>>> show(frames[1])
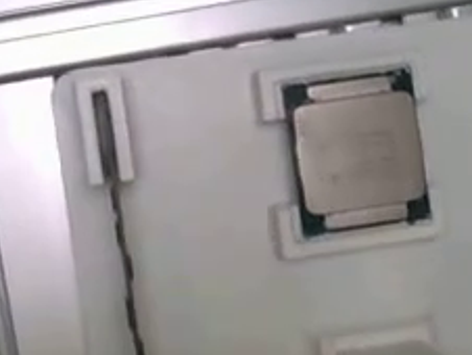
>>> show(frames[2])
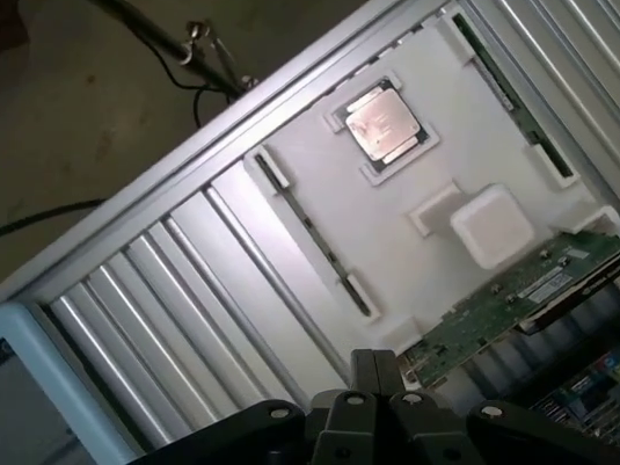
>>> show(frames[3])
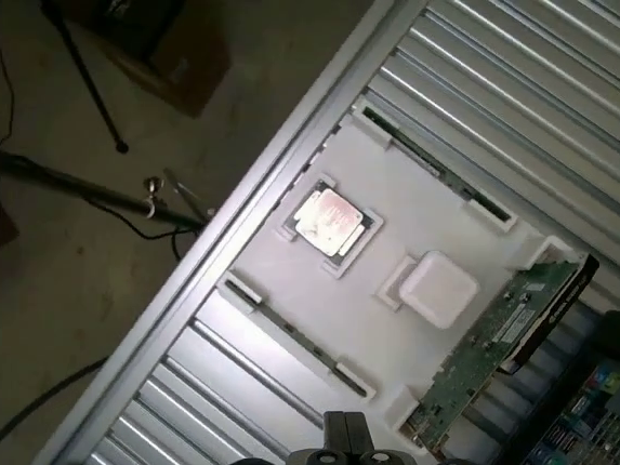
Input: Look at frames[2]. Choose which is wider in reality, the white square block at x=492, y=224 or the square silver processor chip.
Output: square silver processor chip
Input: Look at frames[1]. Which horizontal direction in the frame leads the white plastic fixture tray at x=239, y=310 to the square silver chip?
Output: right
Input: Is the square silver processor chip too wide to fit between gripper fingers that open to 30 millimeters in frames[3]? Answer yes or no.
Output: yes
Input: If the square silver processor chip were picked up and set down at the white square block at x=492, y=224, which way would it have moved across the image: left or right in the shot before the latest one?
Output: right
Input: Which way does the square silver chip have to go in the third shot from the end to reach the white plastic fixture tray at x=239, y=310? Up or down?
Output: down
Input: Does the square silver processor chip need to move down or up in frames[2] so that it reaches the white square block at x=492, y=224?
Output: down
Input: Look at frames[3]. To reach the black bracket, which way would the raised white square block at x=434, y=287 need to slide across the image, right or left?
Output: right
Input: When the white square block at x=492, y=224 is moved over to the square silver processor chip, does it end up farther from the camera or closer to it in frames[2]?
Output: farther
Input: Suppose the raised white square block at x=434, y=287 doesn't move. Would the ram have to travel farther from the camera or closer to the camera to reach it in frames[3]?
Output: closer
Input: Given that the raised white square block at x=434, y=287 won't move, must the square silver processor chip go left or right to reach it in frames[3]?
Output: right
